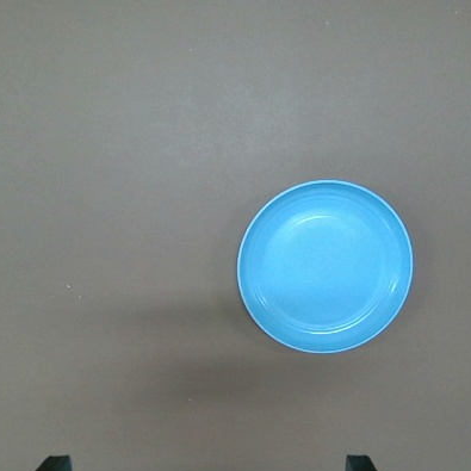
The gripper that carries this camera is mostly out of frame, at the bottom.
Q: What is the current distance between the fingertips and the blue plate at (324,268)?
A: Distance is 0.396 meters.
